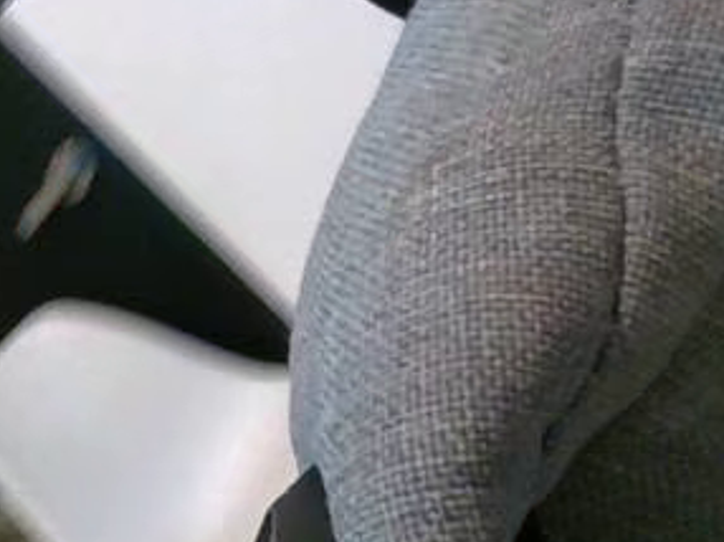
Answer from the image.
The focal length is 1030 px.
i need the depth for the surface at (636, 305)
Answer: 8.2 centimeters
So how far is the surface at (482, 112) from the surface at (616, 355)?
Answer: 2.4 centimeters
Between the surface at (626, 226) and the surface at (636, 305), how far is it?
Answer: 0.6 centimeters
